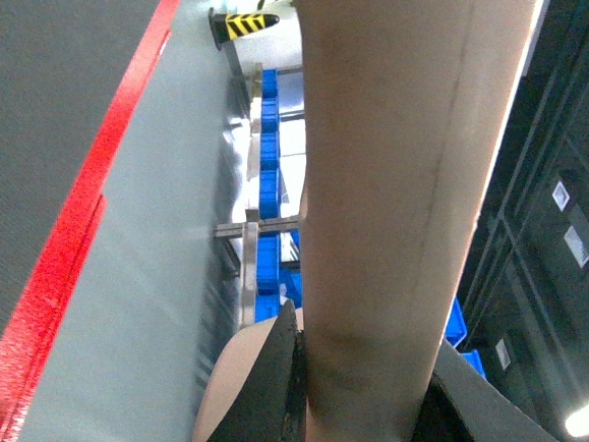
The 3D distance between the spot at (324, 50) and the spot at (312, 279) comes to 3 cm.
The 3D distance between the spot at (327, 212) and the spot at (7, 393) comes to 21 cm.
The 3D distance between the spot at (385, 142) and the spot at (4, 364) comes to 21 cm.
Checking the spot at (376, 264) against the spot at (4, 364), the one with less depth is the spot at (376, 264).
